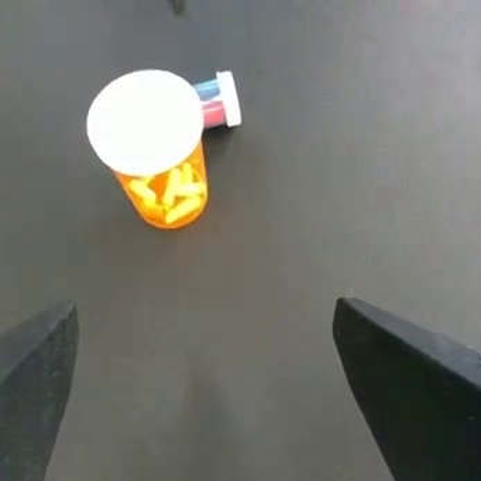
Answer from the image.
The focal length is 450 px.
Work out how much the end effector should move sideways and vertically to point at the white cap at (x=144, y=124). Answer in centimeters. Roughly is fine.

2 centimetres to the left; 4 centimetres up

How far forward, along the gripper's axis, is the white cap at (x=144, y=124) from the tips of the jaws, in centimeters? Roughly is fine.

approx. 8 centimetres

